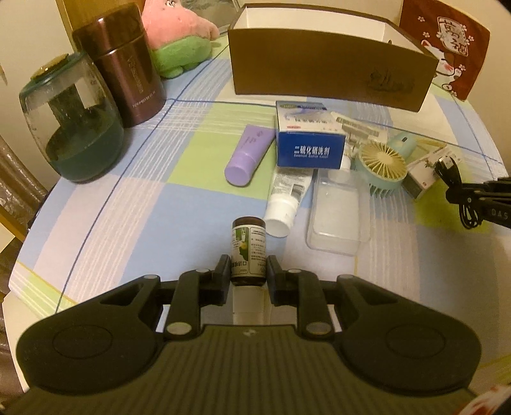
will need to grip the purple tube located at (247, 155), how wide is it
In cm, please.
3.2cm
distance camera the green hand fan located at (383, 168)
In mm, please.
226mm
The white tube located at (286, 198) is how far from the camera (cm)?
22.1cm
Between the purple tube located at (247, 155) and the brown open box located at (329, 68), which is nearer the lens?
The purple tube
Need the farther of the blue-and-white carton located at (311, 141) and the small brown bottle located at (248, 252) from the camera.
The blue-and-white carton
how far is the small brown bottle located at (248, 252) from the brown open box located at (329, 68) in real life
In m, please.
0.309m
